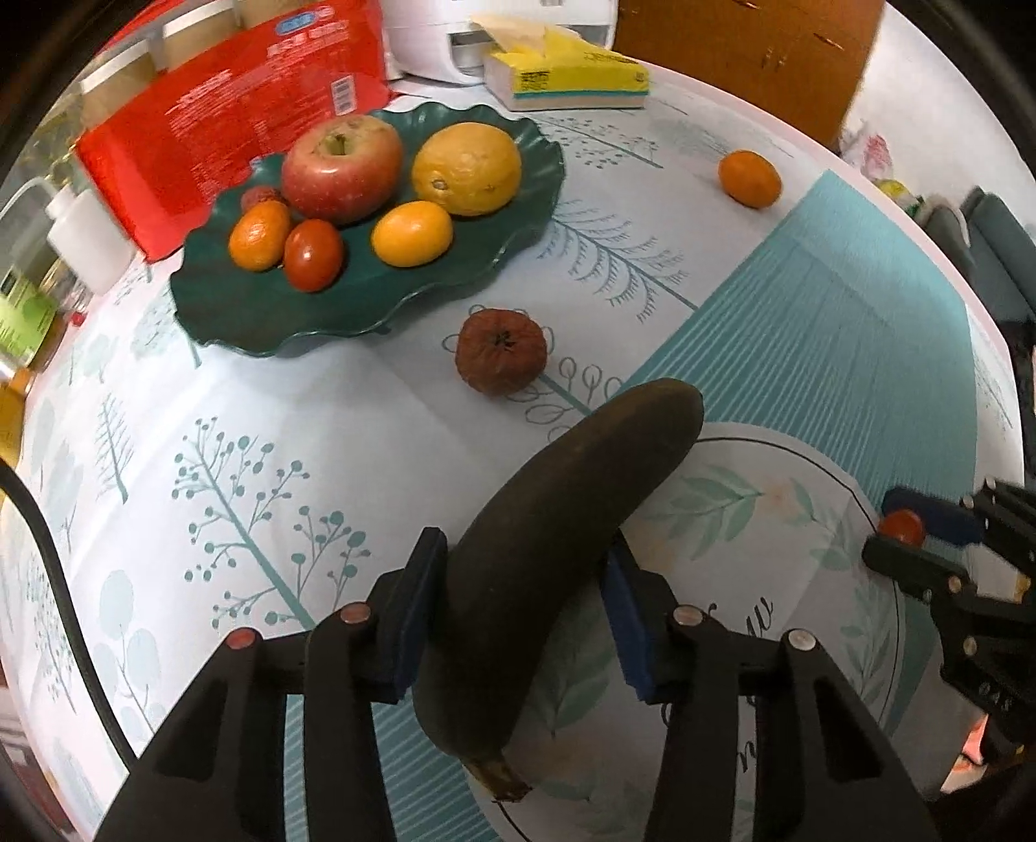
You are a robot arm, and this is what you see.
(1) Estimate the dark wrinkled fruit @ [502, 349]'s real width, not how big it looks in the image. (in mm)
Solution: roughly 31 mm
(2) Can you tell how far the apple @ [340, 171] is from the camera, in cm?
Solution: roughly 14.2 cm
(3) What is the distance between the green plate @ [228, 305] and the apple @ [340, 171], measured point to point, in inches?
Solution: roughly 3.5 in
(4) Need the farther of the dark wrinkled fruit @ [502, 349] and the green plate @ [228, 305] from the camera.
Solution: the green plate
